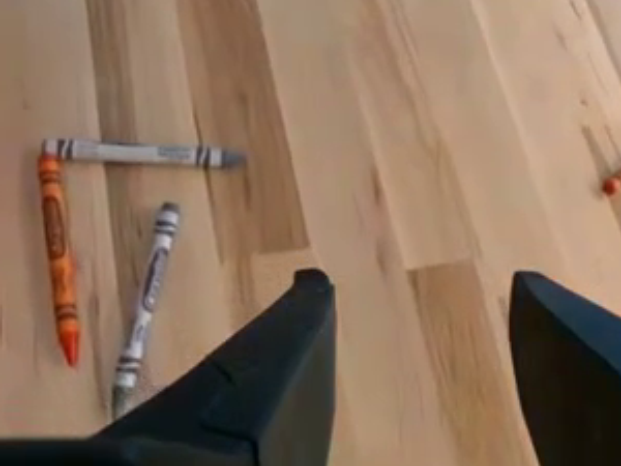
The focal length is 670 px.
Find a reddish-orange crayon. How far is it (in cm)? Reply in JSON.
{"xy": [48, 166], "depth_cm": 29.2}
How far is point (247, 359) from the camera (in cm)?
7.2
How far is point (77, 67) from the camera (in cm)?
32.4
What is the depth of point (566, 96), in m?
0.410
